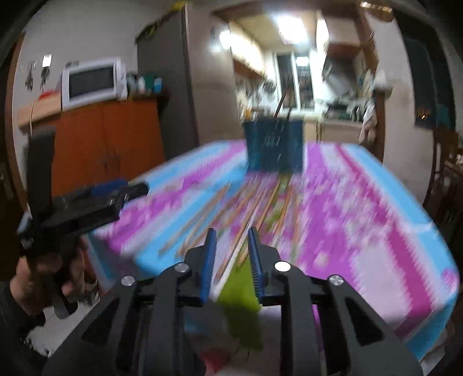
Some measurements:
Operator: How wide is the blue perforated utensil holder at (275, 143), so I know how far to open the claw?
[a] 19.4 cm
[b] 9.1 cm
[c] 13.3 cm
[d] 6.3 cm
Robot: [c]
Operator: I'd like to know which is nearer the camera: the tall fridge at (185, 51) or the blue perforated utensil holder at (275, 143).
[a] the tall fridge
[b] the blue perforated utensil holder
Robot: [b]
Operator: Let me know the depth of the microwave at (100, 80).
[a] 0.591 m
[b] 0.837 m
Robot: [a]
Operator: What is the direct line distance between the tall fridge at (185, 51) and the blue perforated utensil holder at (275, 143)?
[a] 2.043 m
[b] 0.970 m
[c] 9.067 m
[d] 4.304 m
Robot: [b]
